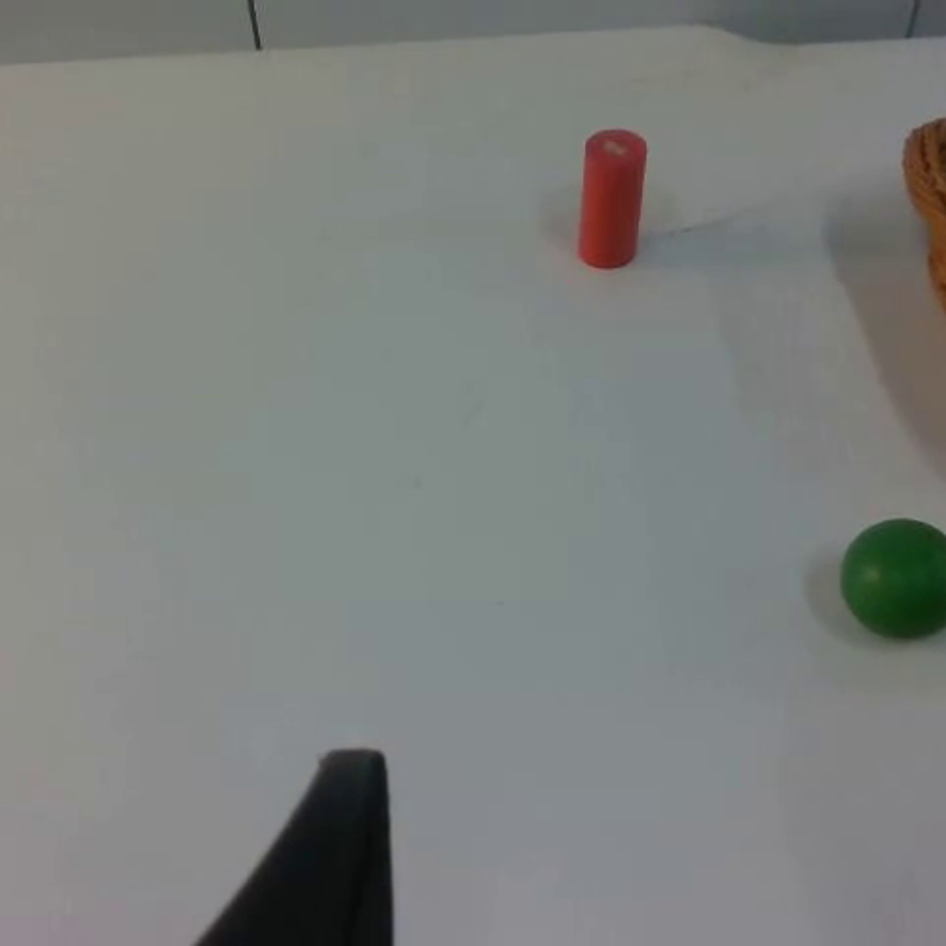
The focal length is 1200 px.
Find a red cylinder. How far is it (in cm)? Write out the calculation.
Position in the image: (611, 198)
Edges: (605, 269), (618, 128)
Size in pixels = sqrt((618 - 605)^2 + (269 - 128)^2) = 142 px
Actual size ≈ 6.8 cm
Depth = focal length * actual size / size in pixels = 1200 * 6.8 / 142 = 57.5 cm
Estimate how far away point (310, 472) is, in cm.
52.4
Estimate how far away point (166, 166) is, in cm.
68.1
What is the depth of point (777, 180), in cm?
64.7
